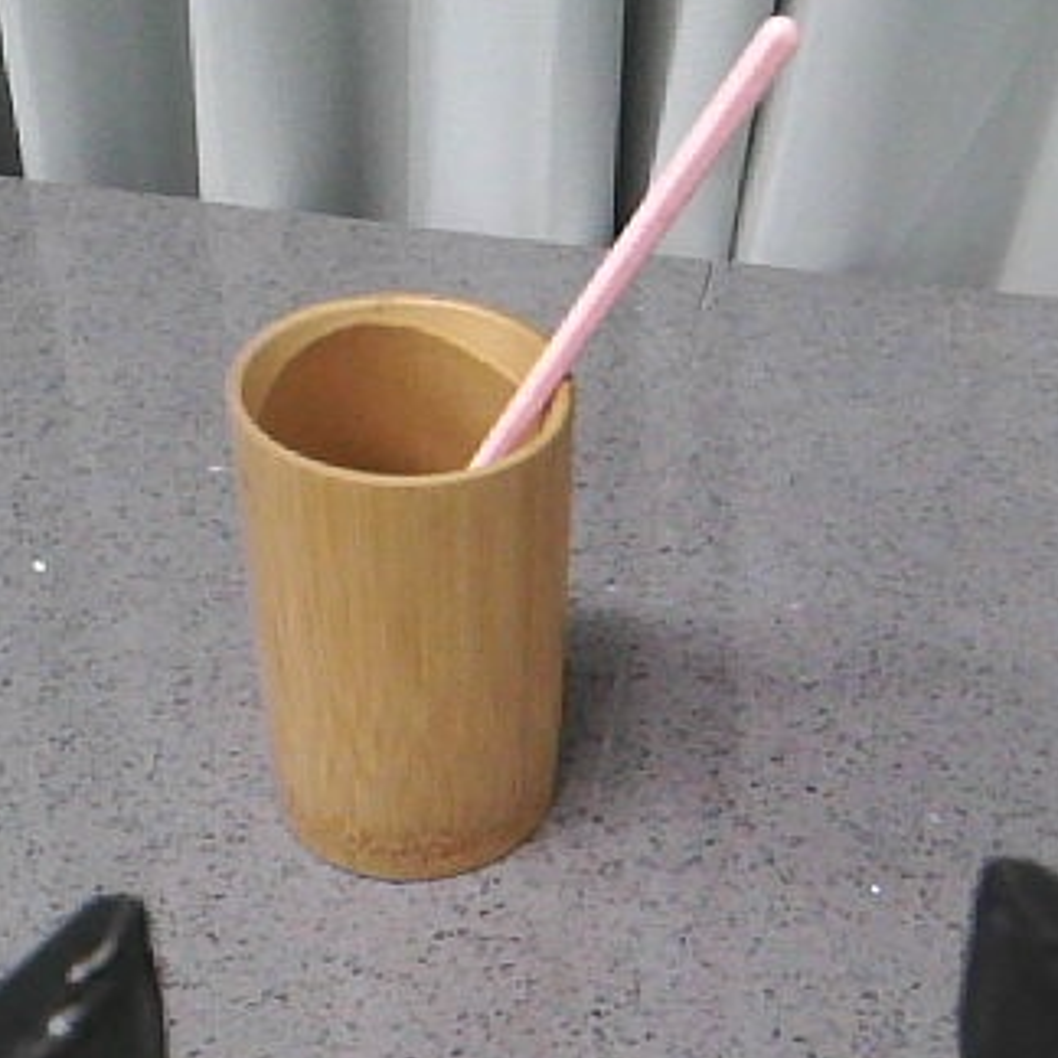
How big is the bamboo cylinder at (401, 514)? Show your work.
Real size ≈ 14.7 cm
Opposite edges: (401, 295), (401, 876)
Size in the image = 876 - 295 = 581 px
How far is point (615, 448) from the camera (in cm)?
58.0
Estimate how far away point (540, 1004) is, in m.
0.389
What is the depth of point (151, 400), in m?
0.593
